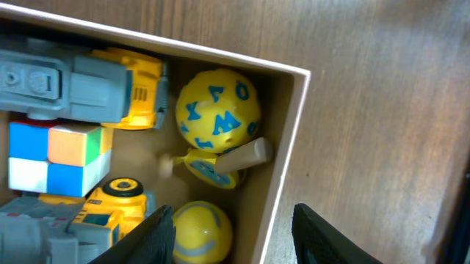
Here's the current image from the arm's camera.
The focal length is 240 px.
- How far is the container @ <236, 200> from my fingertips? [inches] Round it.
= 6
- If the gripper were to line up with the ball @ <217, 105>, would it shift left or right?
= left
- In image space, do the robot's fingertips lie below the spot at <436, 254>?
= no
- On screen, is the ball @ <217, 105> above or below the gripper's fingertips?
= above
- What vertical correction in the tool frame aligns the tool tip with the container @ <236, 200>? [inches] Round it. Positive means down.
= 4
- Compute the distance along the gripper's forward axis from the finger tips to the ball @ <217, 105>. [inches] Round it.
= 3
